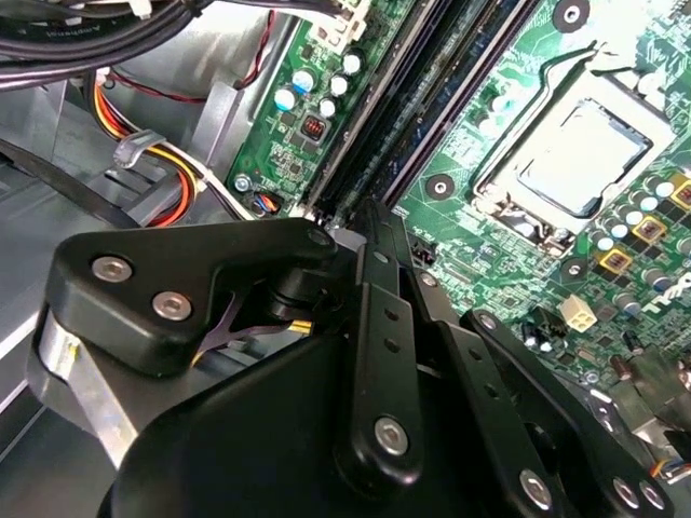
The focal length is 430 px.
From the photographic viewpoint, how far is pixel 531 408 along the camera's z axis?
102mm

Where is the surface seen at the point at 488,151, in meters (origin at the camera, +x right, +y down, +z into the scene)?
(0.058, -0.042, 0.172)

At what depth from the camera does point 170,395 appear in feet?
0.23

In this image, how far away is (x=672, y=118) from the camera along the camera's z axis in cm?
16.0

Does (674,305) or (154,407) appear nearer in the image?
(154,407)

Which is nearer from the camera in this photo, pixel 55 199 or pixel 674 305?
pixel 55 199

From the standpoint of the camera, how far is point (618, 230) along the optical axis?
177 mm

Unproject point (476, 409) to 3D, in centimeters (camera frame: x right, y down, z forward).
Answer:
(2.5, 2.9, 7.9)

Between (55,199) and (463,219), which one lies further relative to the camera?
(463,219)

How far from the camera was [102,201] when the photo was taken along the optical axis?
5.04 inches

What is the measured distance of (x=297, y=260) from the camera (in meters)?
0.11

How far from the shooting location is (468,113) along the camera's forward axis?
0.17 metres

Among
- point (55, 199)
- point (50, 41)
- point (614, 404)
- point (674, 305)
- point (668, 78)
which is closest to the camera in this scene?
point (50, 41)

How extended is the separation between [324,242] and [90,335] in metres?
0.06

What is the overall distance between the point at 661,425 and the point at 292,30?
24.0 cm

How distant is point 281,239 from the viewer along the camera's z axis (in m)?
0.11

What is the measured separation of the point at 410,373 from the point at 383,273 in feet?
0.13

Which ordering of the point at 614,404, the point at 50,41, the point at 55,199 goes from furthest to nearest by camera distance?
1. the point at 614,404
2. the point at 55,199
3. the point at 50,41

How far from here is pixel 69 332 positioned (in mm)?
72

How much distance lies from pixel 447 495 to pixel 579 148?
0.474 feet

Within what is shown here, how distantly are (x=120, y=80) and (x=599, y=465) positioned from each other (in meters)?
0.21

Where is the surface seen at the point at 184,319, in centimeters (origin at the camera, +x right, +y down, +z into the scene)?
(-2.7, 1.1, 7.3)

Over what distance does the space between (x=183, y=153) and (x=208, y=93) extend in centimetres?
3.3
